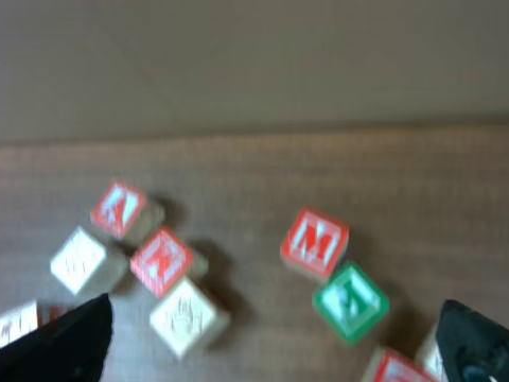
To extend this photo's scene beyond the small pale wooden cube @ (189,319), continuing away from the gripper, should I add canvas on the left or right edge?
Left.

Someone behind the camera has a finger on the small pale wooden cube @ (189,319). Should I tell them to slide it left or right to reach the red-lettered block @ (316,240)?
Right.

